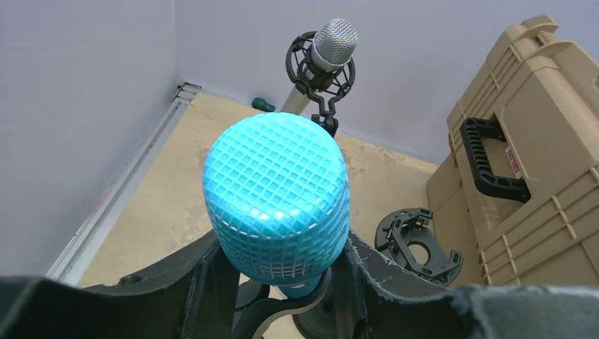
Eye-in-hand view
from the fingertips, is the blue microphone seen at (277,191) under 50 millimeters away
Return JSON.
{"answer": false}

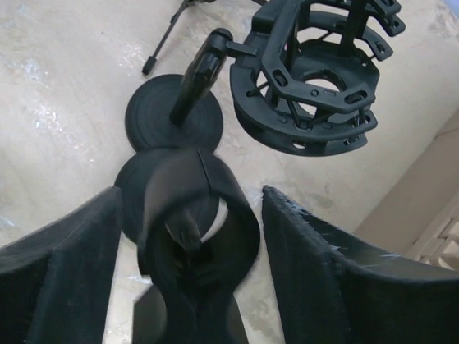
from the fingertips, is the empty shock mount seen at (311,73) under 100 millimeters away
Return JSON.
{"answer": false}

